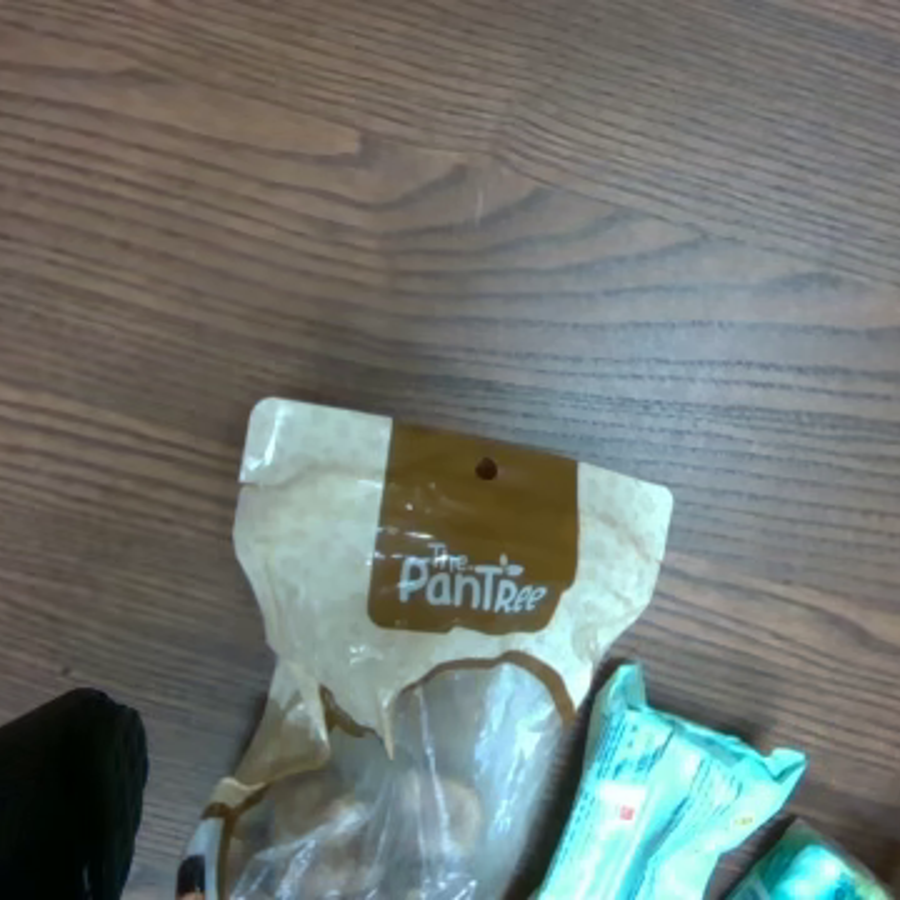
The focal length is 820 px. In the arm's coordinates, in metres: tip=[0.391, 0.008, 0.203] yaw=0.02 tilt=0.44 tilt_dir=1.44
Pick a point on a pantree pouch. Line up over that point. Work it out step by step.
Pantree pouch: at (451, 553)
Spot straight below the gripper: (476, 551)
Offset right in the picture ≈ -0.008 m
Offset up in the picture ≈ -0.001 m
Picture right, in the arm's axes = (cos(yaw), sin(yaw)) = (cos(0.02), sin(0.02)) = (1.000, 0.020)
Picture up, in the arm's axes = (-sin(yaw), cos(yaw)) = (-0.020, 1.000)
Move = offset right × picture right + offset up × picture up = -0.008 × (1.000, 0.020) + (-0.001) × (-0.020, 1.000) = (-0.008, -0.001) m
New position = tip + move = (0.391, 0.008) + (-0.008, -0.001) = (0.383, 0.007) m
Length of the move = √((-0.008)² + (-0.001)²) = 0.008 m
Lined up before moving (within 0.02 m)? 0.008 < 0.02, so yes
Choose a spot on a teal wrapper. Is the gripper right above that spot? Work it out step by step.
Teal wrapper: at (806, 861)
Spot straight below the gripper: (476, 551)
Offset right in the picture ≈ 0.122 m
Offset up in the picture ≈ -0.116 m
Picture right, in the arm's axes = (cos(yaw), sin(yaw)) = (cos(0.02), sin(0.02)) = (1.000, 0.020)
Picture up, in the arm's axes = (-sin(yaw), cos(yaw)) = (-0.020, 1.000)
Move = offset right × picture right + offset up × picture up = 0.122 × (1.000, 0.020) + (-0.116) × (-0.020, 1.000) = (0.124, -0.114) m
New position = tip + move = (0.391, 0.008) + (0.124, -0.114) = (0.515, -0.106) m
Length of the move = √(0.124² + (-0.114)²) = 0.168 m
Lined up (within 0.02 m)? 0.168 ≥ 0.02, so no
